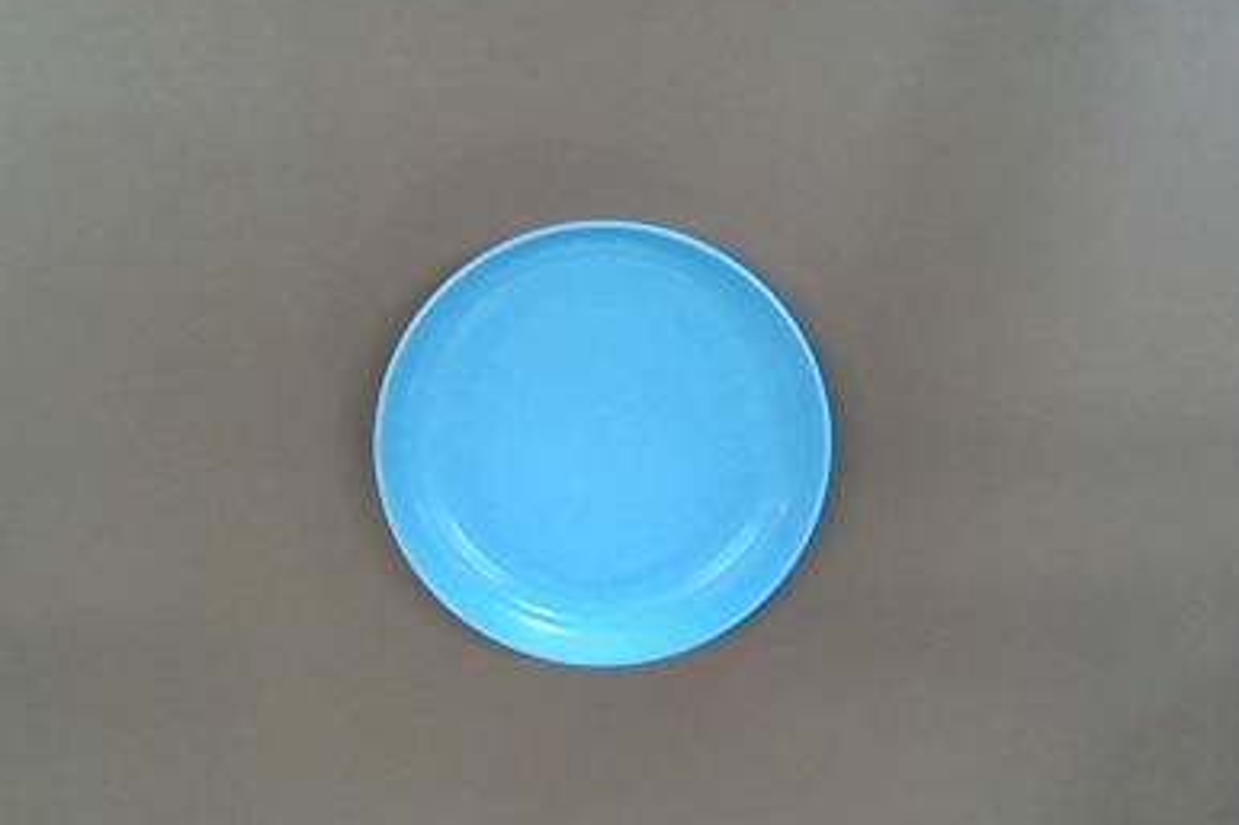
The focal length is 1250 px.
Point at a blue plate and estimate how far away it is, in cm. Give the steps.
Location: (605, 406)
Edge pixels: (377, 442), (829, 442)
Apparent size = 829 - 377 = 452 px
Actual size ~ 19.7 cm
Depth = focal length * actual size / apparent size = 1250 * 19.7 / 452 = 54.5 cm
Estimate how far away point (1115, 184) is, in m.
0.536
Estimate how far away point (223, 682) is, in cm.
58.6
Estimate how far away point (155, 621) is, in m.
0.581
